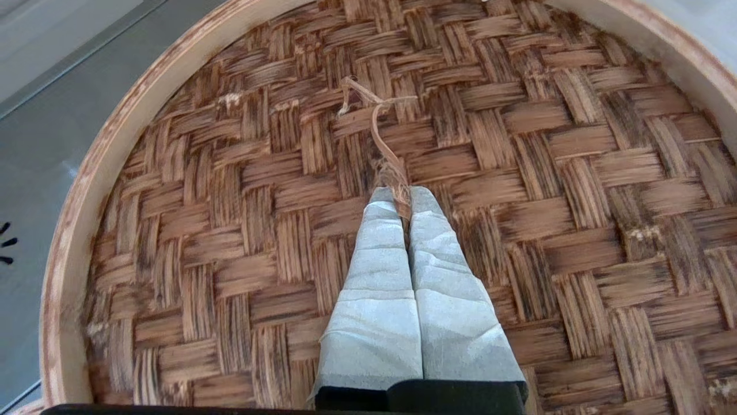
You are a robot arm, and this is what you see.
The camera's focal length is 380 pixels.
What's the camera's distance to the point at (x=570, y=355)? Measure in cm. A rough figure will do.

approx. 13 cm

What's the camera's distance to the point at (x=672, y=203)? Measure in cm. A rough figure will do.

approx. 13 cm

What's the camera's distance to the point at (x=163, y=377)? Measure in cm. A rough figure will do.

approx. 14 cm

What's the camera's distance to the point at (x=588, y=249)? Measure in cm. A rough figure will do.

approx. 13 cm

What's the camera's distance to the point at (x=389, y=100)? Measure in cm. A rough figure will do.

approx. 17 cm

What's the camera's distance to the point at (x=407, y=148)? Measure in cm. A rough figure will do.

approx. 16 cm

